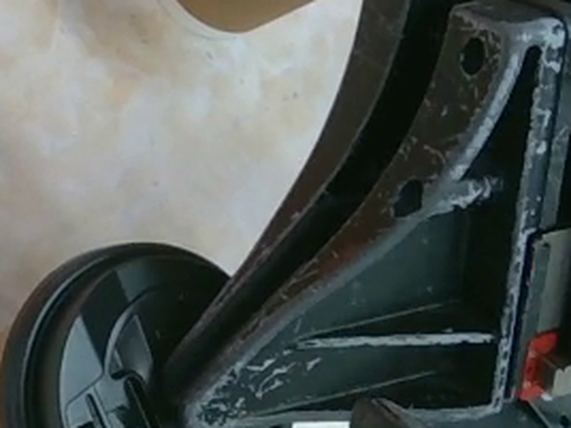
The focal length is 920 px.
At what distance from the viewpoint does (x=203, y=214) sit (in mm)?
392

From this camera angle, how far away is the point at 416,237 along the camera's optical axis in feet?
0.750

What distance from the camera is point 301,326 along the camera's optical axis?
9.09 inches

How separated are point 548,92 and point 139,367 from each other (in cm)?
11.5

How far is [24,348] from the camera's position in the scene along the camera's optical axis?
0.226 metres

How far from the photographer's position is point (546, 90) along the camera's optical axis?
208 mm

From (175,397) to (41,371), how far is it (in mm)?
36

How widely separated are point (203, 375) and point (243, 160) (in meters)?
0.191

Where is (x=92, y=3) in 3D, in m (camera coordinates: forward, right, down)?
(0.383, -0.081, -0.087)

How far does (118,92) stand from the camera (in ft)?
1.247

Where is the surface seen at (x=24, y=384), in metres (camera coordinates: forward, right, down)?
(0.224, -0.066, 0.043)

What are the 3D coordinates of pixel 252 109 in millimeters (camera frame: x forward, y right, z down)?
(423, -17, -46)

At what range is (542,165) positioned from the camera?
0.216 m

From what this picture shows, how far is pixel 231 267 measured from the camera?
0.395 meters

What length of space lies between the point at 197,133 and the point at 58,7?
0.078m

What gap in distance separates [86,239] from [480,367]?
169 mm

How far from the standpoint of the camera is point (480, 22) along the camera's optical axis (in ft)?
0.677
